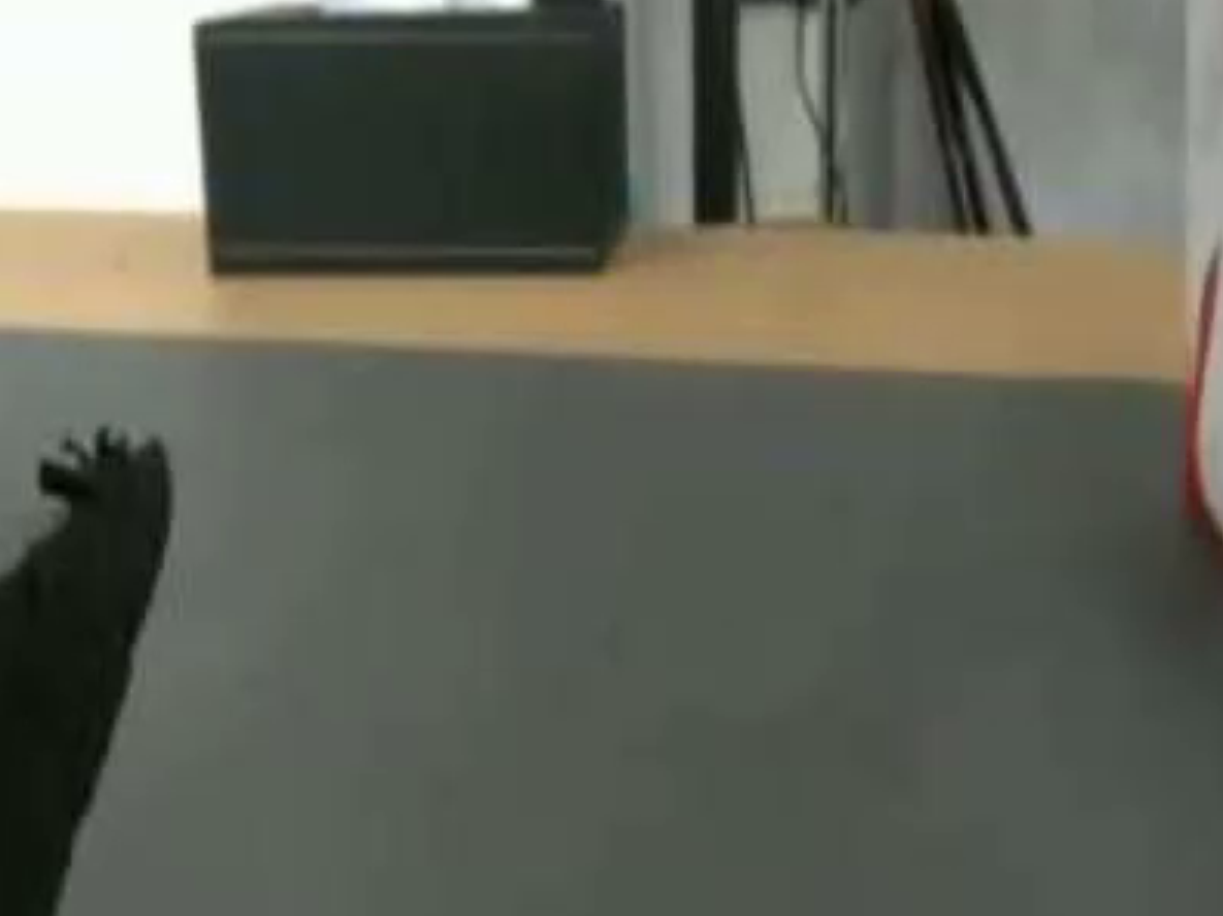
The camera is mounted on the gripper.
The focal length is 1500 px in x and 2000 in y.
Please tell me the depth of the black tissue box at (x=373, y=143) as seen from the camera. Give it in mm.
~736 millimeters.
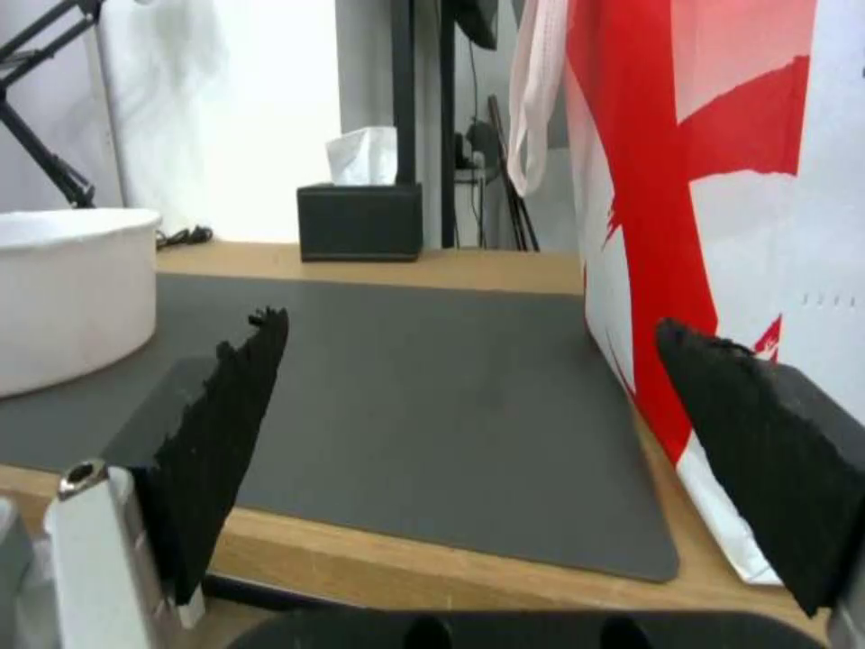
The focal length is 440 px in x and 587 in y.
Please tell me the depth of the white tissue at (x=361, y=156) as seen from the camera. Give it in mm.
~769 millimeters.
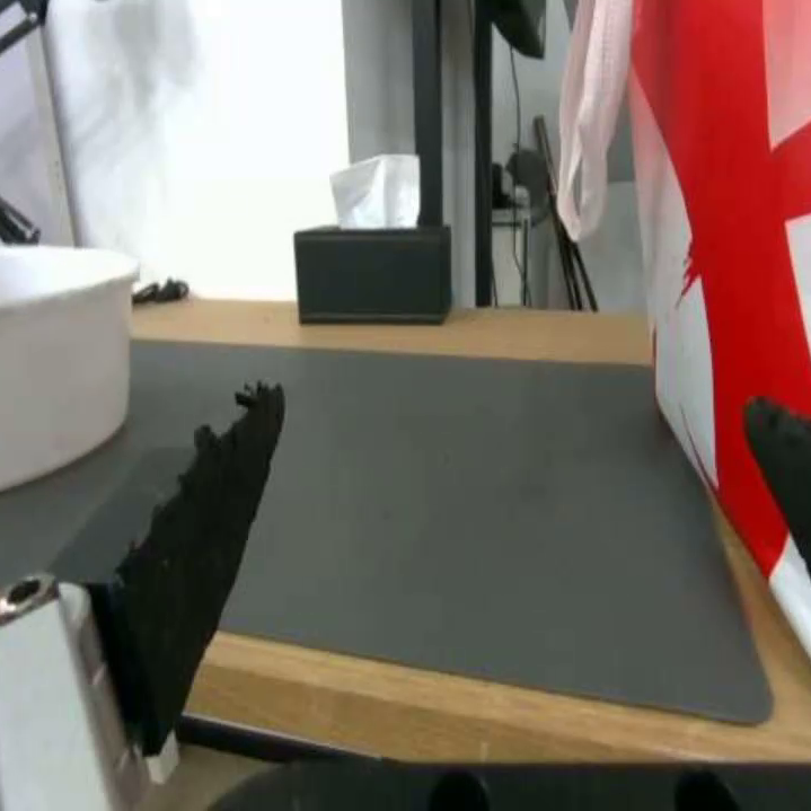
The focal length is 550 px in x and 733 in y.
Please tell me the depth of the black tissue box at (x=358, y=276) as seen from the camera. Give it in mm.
~737 millimeters.
